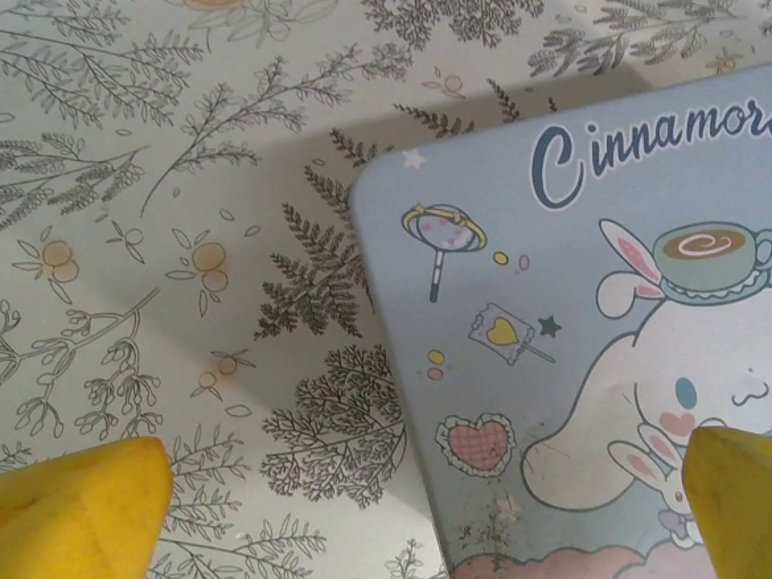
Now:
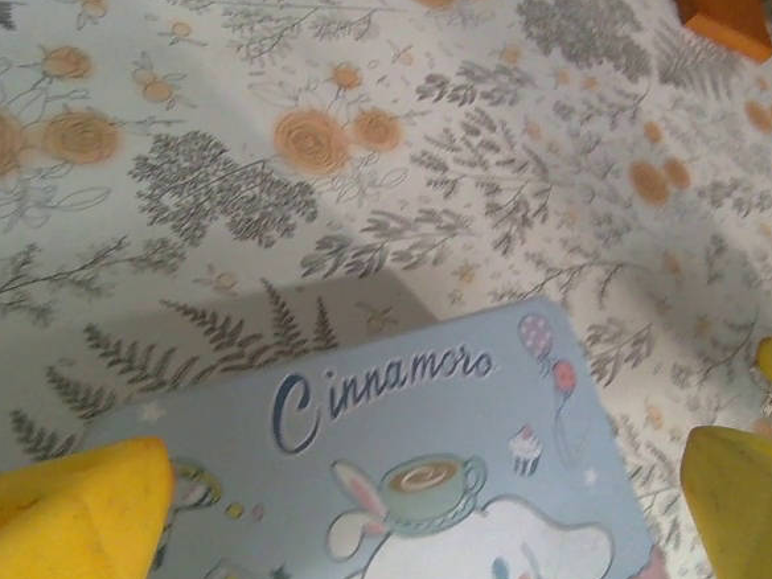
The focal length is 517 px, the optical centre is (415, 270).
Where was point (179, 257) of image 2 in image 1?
[406, 61]
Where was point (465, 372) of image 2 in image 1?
[756, 131]
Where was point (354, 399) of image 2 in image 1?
[621, 156]
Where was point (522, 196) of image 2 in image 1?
out of view
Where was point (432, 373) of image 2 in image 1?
[713, 131]
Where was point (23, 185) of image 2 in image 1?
[265, 2]
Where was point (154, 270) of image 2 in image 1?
[384, 75]
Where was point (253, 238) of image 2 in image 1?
[477, 38]
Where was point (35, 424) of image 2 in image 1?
[300, 216]
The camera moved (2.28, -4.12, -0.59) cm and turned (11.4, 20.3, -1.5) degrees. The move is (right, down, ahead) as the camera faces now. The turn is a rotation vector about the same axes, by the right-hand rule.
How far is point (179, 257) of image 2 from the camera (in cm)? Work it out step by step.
In image 1: (406, 61)
Lens distortion: small
Without the rotation = (406, 61) rotated by (-11.4, -20.3, 1.5) degrees = (224, 161)
Shift in y = 161 - 257 = -96 px
Pixels from centre = 161 - 270 = -109 px
Depth = (focal length × move down - pixels from centre × move ahead) / shift = (517 × (-4.12) - (-109) × (-0.59)) / (-96) = (-2130.04 - 64.31) / (-96) = -2194.35 / (-96) = 22.9 cm
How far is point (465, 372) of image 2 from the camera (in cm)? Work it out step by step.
In image 1: (756, 131)
Lens distortion: small
Without the rotation = (756, 131) rotated by (-11.4, -20.3, 1.5) degrees = (531, 255)
Shift in y = 255 - 372 = -117 px
Pixels from centre = 255 - 270 = -15 px
Depth = (focal length × move down - pixels from centre × move ahead) / shift = (517 × (-4.12) - (-15) × (-0.59)) / (-117) = (-2130.04 - 8.85) / (-117) = -2138.89 / (-117) = 18.3 cm
